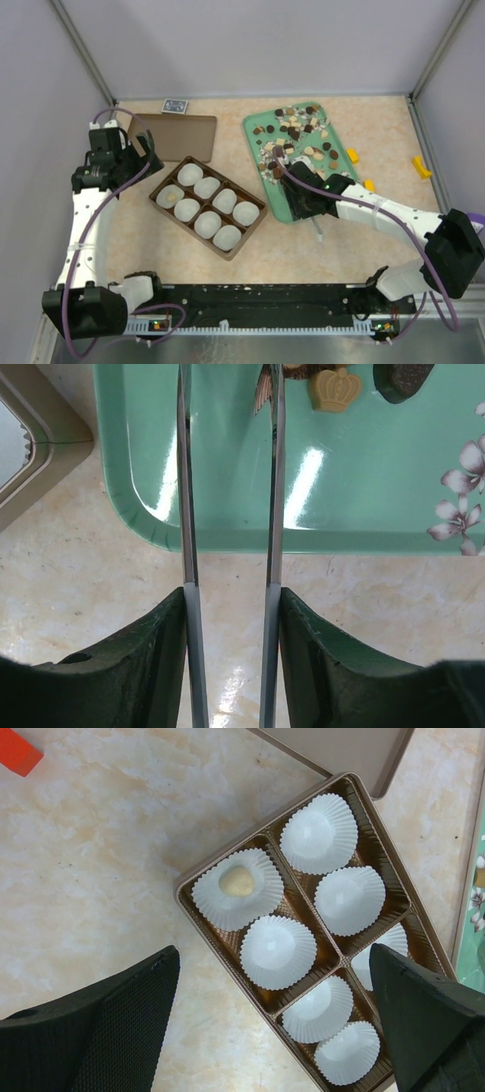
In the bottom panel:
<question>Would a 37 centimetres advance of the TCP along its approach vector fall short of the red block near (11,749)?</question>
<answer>no</answer>
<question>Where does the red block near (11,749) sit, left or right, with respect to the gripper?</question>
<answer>Left!</answer>
